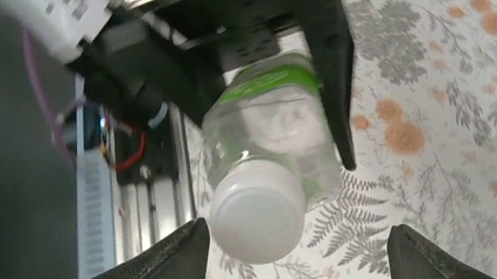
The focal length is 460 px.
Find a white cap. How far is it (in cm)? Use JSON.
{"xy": [257, 216], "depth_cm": 14.9}
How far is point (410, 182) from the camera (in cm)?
51.9
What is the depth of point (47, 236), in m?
0.513
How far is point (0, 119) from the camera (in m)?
0.585
